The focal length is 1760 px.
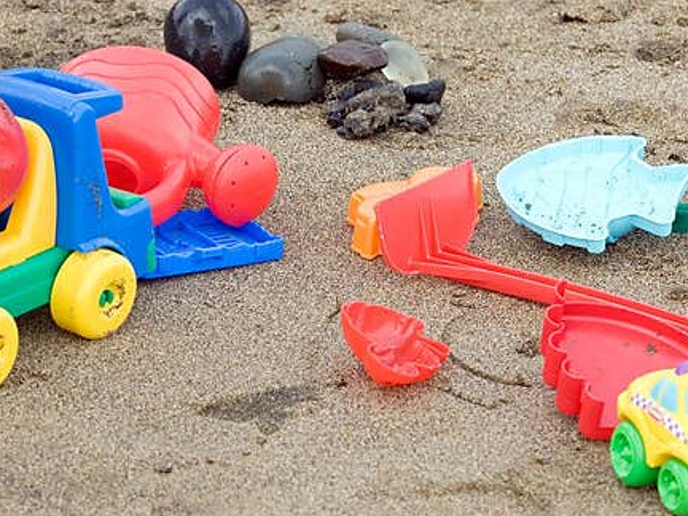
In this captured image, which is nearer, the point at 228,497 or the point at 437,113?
the point at 228,497

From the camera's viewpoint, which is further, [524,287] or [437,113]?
[437,113]

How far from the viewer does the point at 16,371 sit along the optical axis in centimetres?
283

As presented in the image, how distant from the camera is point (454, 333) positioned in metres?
2.95

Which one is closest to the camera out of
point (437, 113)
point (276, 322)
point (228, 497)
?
point (228, 497)

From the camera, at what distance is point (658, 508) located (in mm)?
2461

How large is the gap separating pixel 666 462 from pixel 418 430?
404 millimetres

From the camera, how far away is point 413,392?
2772 millimetres

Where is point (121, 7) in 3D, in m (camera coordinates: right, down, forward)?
(-0.53, -0.60, 4.23)

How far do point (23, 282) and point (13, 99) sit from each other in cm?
30

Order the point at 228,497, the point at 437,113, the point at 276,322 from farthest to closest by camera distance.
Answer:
the point at 437,113, the point at 276,322, the point at 228,497

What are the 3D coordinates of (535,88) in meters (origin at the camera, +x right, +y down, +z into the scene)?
(0.42, -0.37, 3.86)

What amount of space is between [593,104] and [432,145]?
40cm

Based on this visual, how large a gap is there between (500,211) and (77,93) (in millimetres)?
886

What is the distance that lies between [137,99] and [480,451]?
1.02 m

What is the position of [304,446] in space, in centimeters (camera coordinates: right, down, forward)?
(-6, 28, 263)

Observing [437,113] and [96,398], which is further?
[437,113]

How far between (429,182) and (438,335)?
35 cm

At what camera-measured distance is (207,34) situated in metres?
3.83

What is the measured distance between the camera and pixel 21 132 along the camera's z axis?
2.76 metres

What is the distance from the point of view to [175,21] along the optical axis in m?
3.86

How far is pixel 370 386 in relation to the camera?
2.79m

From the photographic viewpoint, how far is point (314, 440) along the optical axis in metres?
2.65
